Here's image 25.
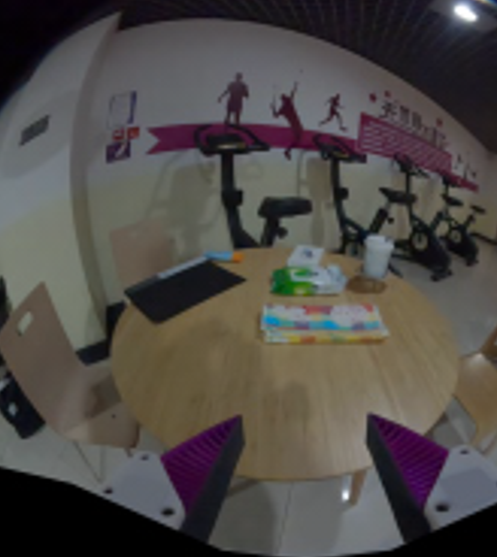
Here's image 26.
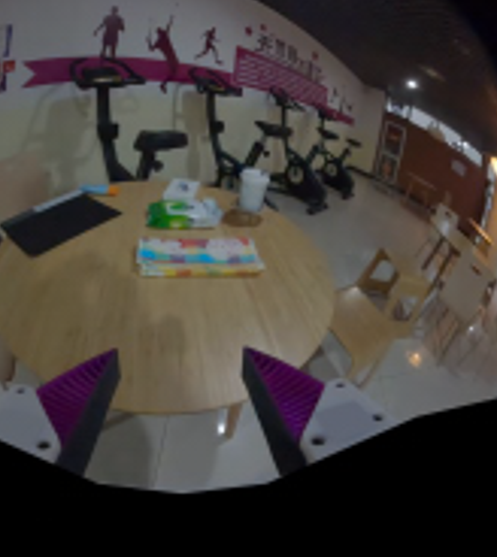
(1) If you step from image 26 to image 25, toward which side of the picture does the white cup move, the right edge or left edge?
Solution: right edge
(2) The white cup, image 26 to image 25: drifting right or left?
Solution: right
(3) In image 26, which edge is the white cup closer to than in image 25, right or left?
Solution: left
